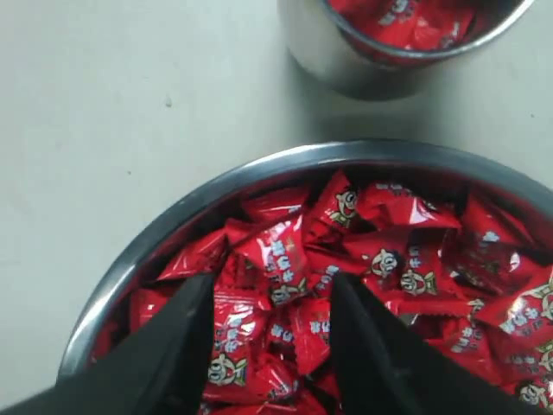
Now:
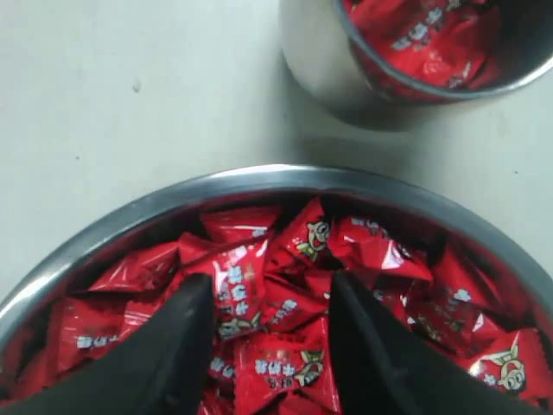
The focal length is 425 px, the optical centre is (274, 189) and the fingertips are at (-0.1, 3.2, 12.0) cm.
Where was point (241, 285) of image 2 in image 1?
[284, 256]
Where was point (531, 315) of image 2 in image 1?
out of view
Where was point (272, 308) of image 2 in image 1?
[317, 274]
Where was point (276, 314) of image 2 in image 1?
[321, 279]
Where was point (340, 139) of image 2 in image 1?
[356, 114]
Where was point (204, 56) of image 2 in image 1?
[222, 65]
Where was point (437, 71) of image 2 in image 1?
[427, 36]
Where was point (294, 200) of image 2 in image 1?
[320, 175]
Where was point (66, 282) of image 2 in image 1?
[136, 277]
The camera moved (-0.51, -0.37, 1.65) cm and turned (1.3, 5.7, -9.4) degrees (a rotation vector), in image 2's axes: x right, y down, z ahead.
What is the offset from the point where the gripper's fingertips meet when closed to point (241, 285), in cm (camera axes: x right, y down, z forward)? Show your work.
Match in image 1: (284, 256)
Lens distortion: small
With the camera's turn undone = (284, 256) rotated by (-1.3, -5.7, 9.4) degrees = (230, 263)
Parallax in y = 263 - 285 = -22 px
Pixels from centre = 263 - 189 = 74 px
Depth = (focal length × move down - pixels from centre × move ahead) / parallax = (425 × (-0.37) - 74 × 1.65) / (-22) = (-157.25 - 122.1) / (-22) = -279.35 / (-22) = 12.7 cm
Right of the camera = (x - centre x) × depth / focal length = (241 - 274) × 12.7 / 425 = -1.0 cm
Down from the camera = (y - centre y) × depth / focal length = (285 - 189) × 12.7 / 425 = 2.9 cm
Offset = (right, down, depth) - fingertips = (-1.0, 2.9, 12.7) - (-0.1, 3.2, 12.0) = (-0.9, -0.3, 0.7) cm
Is that point where the fingertips would close? maybe
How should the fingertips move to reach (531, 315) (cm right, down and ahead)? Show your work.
Match in image 1: out of view, so can't triangulate
Depth ≈ 15.1 cm
Right of the camera ≈ 9.0 cm
Down from the camera ≈ 4.4 cm
Offset = (right, down, depth) - fingertips = (9.0, 4.4, 15.1) - (-0.1, 3.2, 12.0) = (9.1, 1.2, 3.1) cm
Is that point where the fingertips would close? no
